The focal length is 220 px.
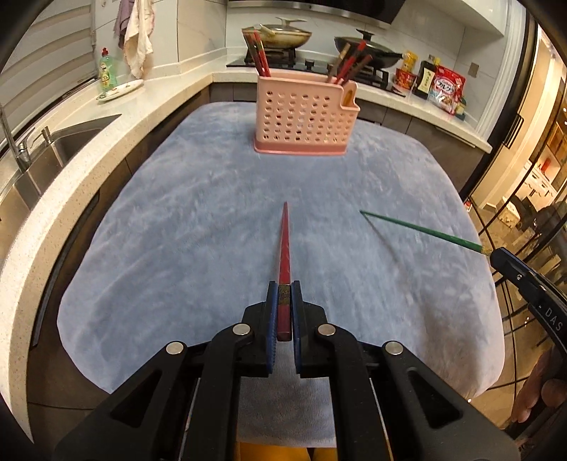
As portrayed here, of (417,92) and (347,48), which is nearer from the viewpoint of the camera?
(347,48)

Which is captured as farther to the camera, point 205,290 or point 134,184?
point 134,184

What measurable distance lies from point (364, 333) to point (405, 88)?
1.29 m

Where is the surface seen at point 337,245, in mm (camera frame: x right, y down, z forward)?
(70, 20, 281)

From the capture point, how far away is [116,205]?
0.903 feet

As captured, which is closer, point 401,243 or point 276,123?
point 401,243

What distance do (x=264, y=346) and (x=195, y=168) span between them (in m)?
0.34

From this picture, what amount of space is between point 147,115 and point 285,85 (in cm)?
31.8

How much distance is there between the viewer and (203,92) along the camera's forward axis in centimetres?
62.3

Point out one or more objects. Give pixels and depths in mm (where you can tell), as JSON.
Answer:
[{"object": "red chopstick", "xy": [284, 245]}, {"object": "table", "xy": [177, 213], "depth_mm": 280}]

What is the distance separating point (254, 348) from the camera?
6.7 cm

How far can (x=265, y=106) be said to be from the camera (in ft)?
1.04

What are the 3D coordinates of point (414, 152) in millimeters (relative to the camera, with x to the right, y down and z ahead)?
(354, -211, 492)

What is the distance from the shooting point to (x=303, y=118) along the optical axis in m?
0.34

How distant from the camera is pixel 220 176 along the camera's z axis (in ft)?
1.10

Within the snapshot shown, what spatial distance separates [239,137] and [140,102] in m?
0.34

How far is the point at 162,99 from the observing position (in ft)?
1.40

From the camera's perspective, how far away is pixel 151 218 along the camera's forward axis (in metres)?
0.27
